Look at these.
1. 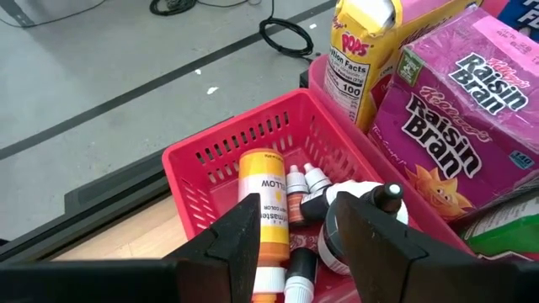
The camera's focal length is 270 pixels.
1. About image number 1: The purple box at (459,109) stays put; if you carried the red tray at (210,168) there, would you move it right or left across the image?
right
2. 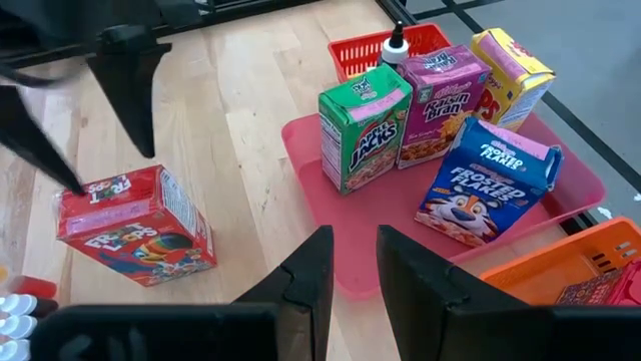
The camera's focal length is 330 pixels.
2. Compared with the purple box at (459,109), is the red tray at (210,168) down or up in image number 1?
down
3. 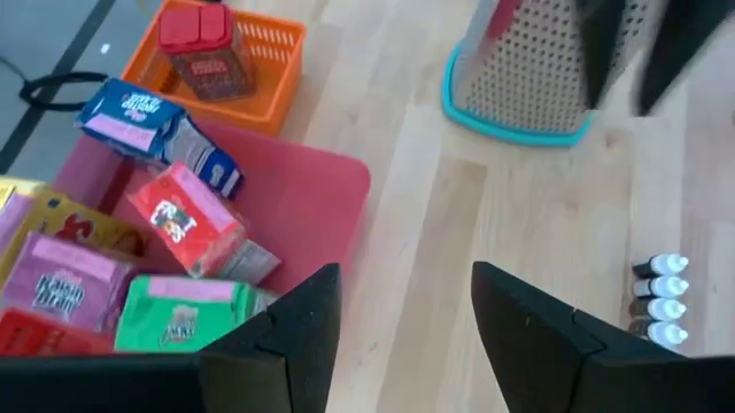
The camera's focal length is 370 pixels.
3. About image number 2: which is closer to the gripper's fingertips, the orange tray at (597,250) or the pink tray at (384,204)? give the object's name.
the pink tray
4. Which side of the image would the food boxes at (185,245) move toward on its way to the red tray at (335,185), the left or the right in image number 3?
right
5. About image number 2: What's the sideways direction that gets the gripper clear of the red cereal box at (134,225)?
right
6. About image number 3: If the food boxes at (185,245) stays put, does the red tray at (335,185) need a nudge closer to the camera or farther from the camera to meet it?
closer
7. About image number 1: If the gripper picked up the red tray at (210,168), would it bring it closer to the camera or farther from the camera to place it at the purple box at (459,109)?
closer
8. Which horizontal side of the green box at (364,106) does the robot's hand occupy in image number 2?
left
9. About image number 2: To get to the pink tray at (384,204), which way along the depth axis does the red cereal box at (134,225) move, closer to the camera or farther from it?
farther
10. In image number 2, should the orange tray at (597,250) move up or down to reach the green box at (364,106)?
up
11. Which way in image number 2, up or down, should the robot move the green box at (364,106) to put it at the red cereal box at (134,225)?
down
